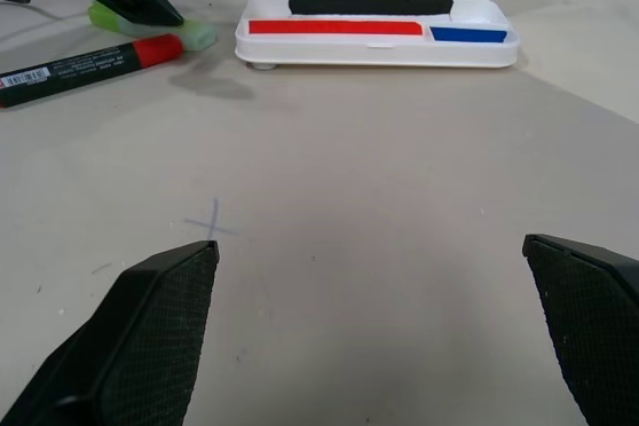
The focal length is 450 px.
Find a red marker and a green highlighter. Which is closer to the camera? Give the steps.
Red marker: pixel (5, 89), depth: about 27.8 cm
Green highlighter: pixel (198, 34), depth: about 33.8 cm
Depths: 27.8 < 33.8
Closer to the camera: red marker
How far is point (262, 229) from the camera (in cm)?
20.7
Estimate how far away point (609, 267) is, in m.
0.074
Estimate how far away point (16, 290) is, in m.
0.189
